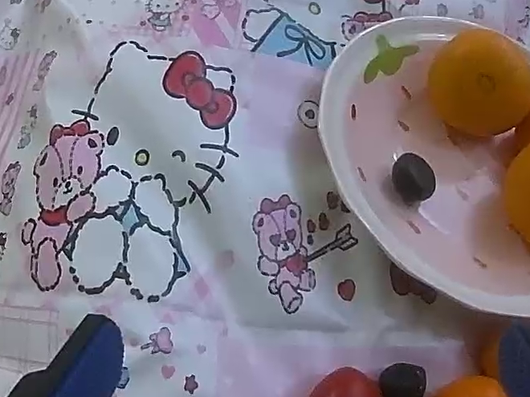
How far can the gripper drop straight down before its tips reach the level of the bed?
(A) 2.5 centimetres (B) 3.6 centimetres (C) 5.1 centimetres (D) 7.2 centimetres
D
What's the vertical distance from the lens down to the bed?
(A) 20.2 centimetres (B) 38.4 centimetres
A
